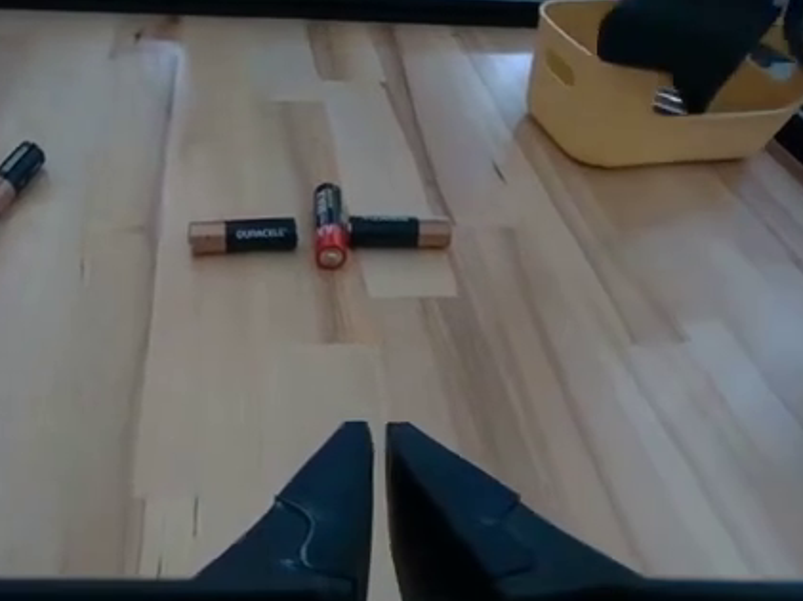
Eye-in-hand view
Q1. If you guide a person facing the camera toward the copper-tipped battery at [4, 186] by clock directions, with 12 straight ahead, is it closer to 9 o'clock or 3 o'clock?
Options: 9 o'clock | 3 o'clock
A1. 3 o'clock

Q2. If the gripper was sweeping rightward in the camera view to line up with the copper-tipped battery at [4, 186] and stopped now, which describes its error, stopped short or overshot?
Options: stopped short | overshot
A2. overshot

